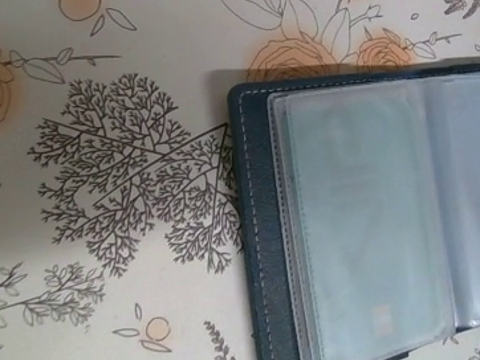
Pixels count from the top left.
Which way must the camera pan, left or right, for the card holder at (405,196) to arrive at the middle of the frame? right
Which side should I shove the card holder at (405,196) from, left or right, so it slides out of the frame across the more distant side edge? right
